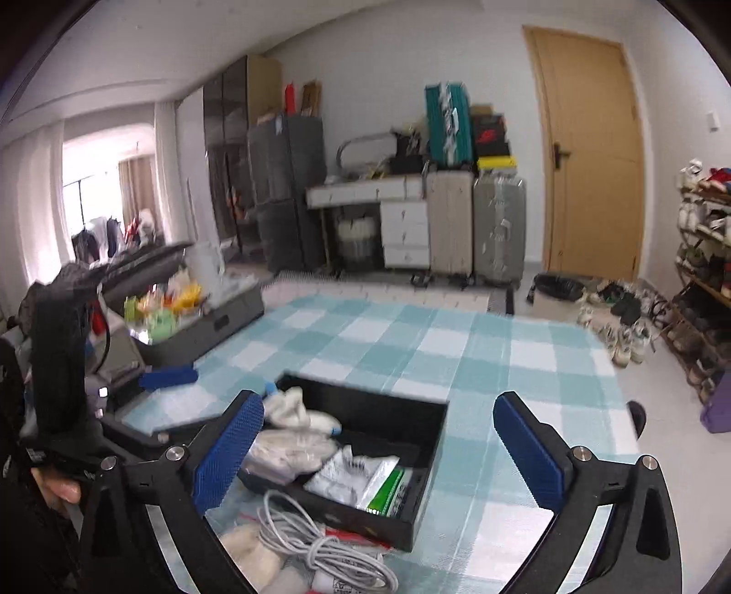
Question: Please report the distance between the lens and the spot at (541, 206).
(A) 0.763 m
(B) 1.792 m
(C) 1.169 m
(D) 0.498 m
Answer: B

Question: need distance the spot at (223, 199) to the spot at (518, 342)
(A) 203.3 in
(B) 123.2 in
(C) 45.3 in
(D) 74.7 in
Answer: B

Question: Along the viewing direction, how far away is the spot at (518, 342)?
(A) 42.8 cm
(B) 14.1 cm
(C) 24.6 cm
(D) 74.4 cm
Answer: A

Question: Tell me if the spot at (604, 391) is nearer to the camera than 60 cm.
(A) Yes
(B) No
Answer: A

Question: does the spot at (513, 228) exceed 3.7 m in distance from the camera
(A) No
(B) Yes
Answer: A

